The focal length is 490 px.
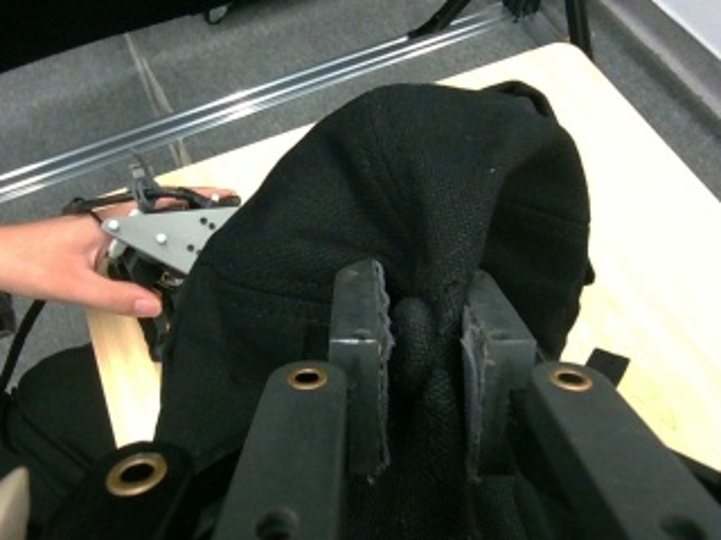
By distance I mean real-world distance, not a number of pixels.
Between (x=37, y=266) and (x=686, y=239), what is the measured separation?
55.0 centimetres

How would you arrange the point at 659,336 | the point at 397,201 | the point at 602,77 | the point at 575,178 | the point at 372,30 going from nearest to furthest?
the point at 397,201, the point at 575,178, the point at 659,336, the point at 602,77, the point at 372,30

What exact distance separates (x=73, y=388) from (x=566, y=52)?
2.131 feet

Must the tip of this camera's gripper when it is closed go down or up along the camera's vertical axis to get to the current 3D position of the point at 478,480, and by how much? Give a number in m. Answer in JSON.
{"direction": "down", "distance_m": 0.030}

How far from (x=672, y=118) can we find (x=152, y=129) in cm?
141.9

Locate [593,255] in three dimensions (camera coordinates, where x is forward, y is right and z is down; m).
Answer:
(0.454, 0.218, -0.014)

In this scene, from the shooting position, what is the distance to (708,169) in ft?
4.106

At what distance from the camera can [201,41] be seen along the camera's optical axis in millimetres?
1462

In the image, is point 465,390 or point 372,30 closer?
point 465,390

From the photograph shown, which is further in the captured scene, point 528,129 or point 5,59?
point 5,59

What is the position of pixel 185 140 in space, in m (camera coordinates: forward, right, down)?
(1.327, -0.471, -0.350)

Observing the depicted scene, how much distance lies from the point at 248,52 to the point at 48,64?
1.893 ft

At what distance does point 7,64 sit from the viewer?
4.079 feet

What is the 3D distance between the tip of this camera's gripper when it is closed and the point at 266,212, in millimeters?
46

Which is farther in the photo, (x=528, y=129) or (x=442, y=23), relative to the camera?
(x=442, y=23)

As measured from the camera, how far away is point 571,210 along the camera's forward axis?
0.481ft

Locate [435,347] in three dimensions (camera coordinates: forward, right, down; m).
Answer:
(0.089, 0.014, 0.014)

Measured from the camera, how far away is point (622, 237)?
1.517 feet

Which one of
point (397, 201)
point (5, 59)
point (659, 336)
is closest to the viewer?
point (397, 201)

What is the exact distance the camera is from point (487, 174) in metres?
0.103

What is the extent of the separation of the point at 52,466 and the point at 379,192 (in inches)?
18.12

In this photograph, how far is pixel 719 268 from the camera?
0.449 m

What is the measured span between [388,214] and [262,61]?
1471mm

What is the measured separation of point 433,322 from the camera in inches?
3.56

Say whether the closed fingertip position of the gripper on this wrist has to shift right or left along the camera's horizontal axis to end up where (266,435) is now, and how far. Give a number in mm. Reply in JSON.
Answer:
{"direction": "left", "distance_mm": 22}

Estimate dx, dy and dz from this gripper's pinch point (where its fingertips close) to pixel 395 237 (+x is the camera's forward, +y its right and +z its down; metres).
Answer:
(0.003, -0.002, -0.014)

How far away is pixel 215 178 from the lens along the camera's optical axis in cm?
49.6
